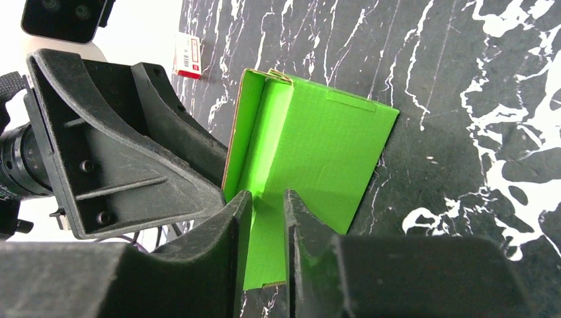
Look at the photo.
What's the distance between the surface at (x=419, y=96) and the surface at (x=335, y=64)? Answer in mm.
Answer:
Just about 77mm.
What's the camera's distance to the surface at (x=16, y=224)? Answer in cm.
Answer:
That's 22cm.
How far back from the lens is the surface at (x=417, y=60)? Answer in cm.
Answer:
Looks like 17cm.
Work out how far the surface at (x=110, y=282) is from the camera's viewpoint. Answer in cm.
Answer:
Around 4cm.
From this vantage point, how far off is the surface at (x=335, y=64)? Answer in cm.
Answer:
22cm or so.
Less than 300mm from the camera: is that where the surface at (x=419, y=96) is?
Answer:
yes
